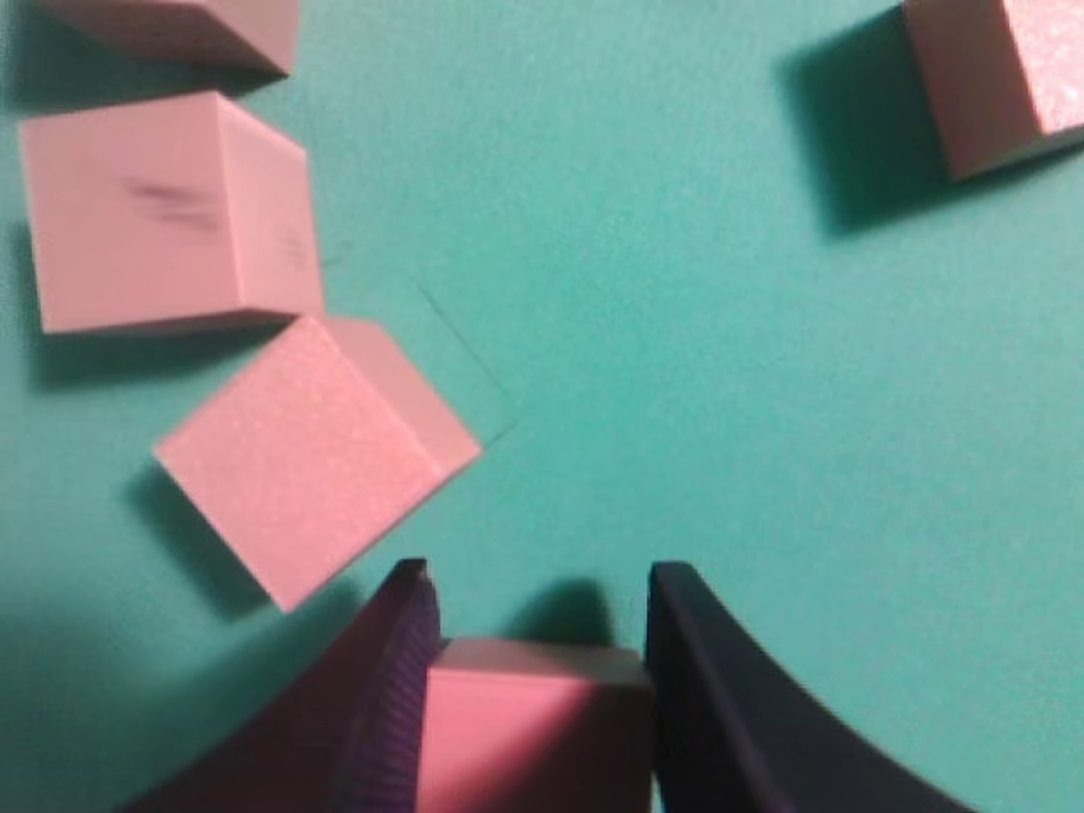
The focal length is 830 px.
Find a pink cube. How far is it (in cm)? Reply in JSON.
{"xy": [329, 436], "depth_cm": 11.5}
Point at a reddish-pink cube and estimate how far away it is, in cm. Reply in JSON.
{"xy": [215, 33], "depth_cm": 12.5}
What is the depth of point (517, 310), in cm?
14.0
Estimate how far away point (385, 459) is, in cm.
11.4
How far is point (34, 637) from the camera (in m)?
0.150
